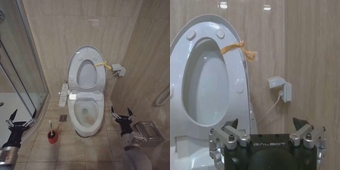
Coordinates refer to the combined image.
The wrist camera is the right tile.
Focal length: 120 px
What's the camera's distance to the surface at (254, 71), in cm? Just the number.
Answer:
85.7
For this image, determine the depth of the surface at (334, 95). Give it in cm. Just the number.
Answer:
42.6
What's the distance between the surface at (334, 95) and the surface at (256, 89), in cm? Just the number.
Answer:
52.5
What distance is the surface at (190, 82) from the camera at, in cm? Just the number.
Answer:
53.7
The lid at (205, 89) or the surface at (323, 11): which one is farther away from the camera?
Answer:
lid at (205, 89)
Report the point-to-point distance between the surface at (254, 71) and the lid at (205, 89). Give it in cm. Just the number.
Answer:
37.9
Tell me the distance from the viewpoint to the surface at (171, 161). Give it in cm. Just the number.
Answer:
49.1
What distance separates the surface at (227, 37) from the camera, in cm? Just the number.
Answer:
53.8
